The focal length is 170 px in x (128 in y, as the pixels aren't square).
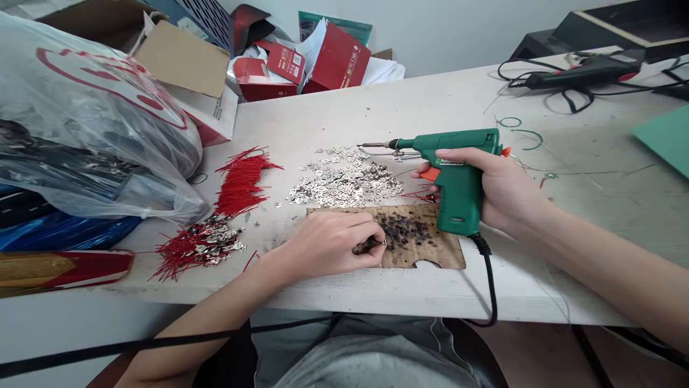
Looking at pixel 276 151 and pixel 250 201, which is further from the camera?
pixel 276 151

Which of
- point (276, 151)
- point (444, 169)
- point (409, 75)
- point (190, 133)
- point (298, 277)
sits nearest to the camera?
point (298, 277)

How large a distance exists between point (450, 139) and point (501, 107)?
0.242 meters

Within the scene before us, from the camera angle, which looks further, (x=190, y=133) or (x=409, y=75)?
(x=409, y=75)

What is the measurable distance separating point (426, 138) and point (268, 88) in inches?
32.07

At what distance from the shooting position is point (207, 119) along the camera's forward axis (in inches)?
13.58

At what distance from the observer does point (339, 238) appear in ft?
0.549

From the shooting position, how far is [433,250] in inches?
8.52

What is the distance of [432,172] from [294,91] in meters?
0.845

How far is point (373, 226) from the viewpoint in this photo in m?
0.194

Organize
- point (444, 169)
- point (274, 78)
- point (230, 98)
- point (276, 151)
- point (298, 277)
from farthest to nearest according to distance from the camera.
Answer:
point (274, 78), point (230, 98), point (276, 151), point (444, 169), point (298, 277)

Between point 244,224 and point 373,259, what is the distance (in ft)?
0.724

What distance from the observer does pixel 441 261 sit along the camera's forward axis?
20.9cm

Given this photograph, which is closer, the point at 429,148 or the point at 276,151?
the point at 429,148

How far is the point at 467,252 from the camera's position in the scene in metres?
0.210

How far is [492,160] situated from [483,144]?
0.110 ft

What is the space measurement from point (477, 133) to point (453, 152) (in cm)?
3.7

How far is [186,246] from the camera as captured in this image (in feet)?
0.879

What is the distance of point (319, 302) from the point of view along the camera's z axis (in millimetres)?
219

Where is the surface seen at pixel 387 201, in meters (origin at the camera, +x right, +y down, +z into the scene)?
(0.067, 0.013, 0.264)

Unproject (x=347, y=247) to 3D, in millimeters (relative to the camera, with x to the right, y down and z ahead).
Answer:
(3, 69, 170)

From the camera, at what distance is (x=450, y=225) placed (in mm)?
194

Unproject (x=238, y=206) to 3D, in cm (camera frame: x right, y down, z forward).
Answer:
(-18.4, 2.6, 30.1)
